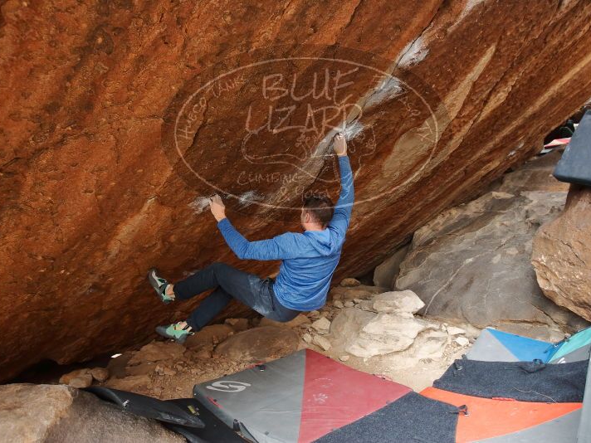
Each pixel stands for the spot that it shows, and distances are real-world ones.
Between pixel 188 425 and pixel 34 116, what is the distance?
5.05 feet

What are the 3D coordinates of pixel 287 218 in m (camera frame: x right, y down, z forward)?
(-0.06, -0.02, 3.48)

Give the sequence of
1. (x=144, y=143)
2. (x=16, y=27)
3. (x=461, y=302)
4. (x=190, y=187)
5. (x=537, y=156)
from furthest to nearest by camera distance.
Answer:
1. (x=537, y=156)
2. (x=461, y=302)
3. (x=190, y=187)
4. (x=144, y=143)
5. (x=16, y=27)

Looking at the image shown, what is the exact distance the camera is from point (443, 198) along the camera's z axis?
4982mm

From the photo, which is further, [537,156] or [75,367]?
[537,156]

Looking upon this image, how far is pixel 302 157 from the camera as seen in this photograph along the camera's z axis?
2.88m

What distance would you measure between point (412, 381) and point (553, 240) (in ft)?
5.16

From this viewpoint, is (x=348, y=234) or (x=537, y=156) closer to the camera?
(x=348, y=234)

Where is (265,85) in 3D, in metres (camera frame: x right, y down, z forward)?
(-0.14, -0.62, 2.23)

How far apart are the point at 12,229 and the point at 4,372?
154 centimetres

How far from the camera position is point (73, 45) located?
1.71m

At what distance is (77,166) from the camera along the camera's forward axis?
211cm

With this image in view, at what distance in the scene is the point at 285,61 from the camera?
2.17 m

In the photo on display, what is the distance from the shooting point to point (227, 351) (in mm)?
3800

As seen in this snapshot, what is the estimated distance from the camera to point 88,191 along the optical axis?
7.40ft

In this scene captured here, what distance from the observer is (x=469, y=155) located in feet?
14.0

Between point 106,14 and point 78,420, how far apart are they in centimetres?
165

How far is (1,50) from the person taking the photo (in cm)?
162

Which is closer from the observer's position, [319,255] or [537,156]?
[319,255]

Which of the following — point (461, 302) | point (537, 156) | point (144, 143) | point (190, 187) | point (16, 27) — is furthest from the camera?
point (537, 156)

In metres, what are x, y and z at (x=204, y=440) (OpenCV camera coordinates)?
(-0.44, 1.07, 2.39)

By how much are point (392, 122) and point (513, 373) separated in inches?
70.2

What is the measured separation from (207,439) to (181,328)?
80 centimetres
